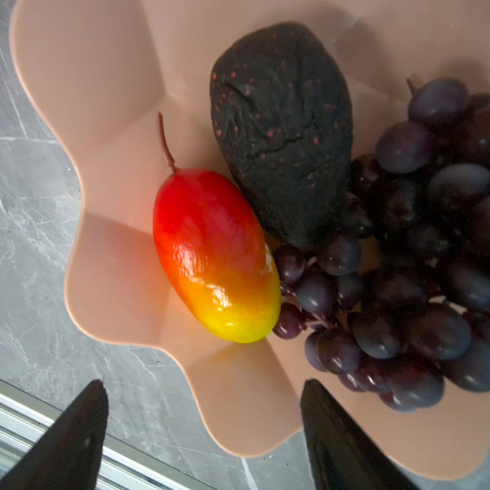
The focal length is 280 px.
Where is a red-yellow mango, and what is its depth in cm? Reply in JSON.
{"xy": [214, 254], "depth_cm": 10.6}
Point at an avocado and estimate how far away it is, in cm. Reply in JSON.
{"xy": [281, 131], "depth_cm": 9.8}
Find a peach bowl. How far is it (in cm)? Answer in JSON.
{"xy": [88, 84], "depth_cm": 10.1}
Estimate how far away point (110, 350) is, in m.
0.21
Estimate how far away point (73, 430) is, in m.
0.07
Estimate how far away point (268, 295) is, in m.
0.12
